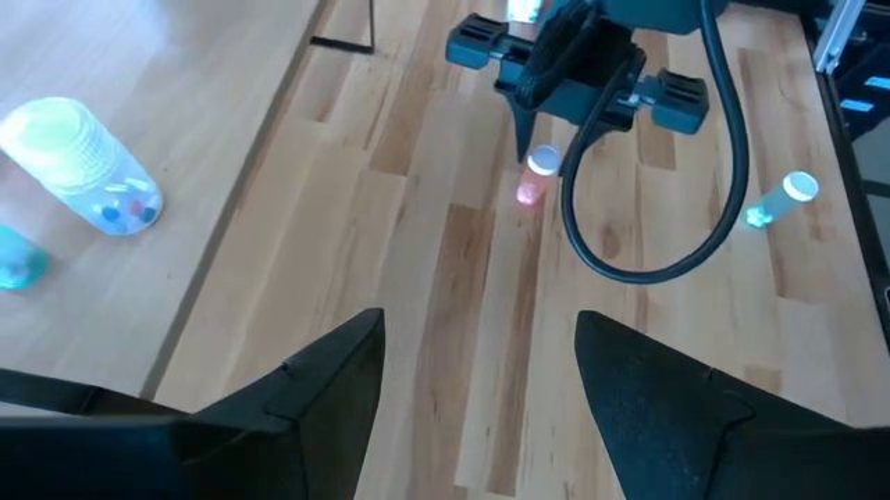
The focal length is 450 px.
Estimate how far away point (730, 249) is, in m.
0.430
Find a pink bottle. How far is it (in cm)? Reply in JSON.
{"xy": [543, 168], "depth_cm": 37.2}
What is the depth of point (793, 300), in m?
0.413
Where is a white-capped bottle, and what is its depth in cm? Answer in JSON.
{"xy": [57, 140], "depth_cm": 17.3}
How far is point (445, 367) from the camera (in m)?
0.361
